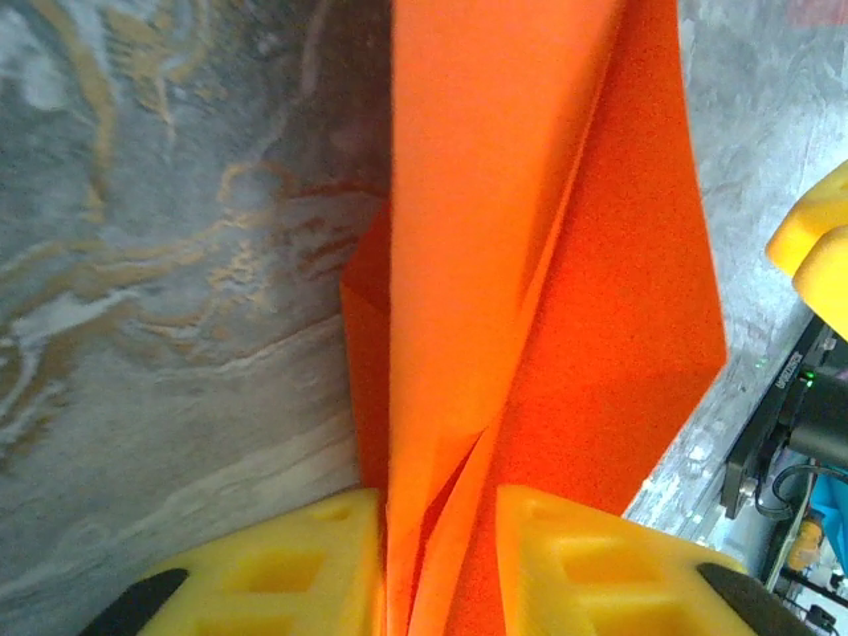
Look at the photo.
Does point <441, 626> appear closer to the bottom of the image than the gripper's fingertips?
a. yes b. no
a
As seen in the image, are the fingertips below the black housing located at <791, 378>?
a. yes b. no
a
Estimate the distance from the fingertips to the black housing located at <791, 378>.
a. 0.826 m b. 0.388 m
b
